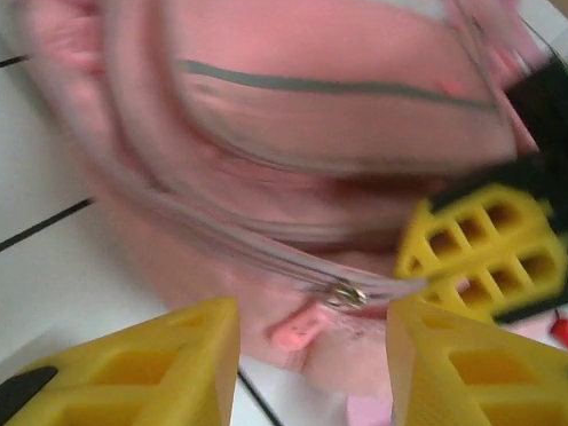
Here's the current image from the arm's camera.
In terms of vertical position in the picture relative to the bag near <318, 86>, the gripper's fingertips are further down.
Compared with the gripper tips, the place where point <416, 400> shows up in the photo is lower.
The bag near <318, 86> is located 17.2 centimetres from the end effector's fingertips.
